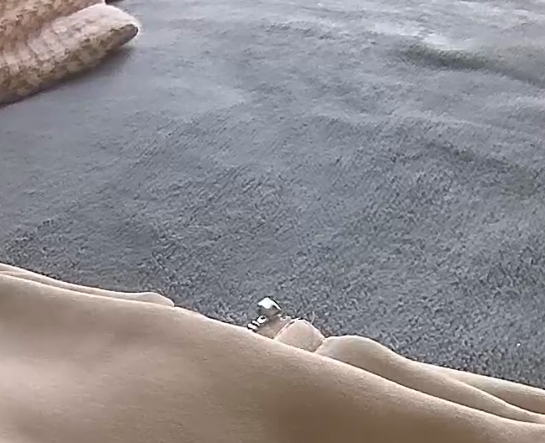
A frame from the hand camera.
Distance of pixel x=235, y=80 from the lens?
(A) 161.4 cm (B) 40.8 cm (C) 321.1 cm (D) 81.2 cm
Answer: B
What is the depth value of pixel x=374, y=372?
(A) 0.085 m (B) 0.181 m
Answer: B
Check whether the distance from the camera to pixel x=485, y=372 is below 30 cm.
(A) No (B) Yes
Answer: B
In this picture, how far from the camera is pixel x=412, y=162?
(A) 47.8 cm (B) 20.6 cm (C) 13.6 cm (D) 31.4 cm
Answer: D
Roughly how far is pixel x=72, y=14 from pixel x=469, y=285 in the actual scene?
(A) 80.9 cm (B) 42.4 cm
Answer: B
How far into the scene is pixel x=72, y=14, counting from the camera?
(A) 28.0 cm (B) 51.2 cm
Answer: B
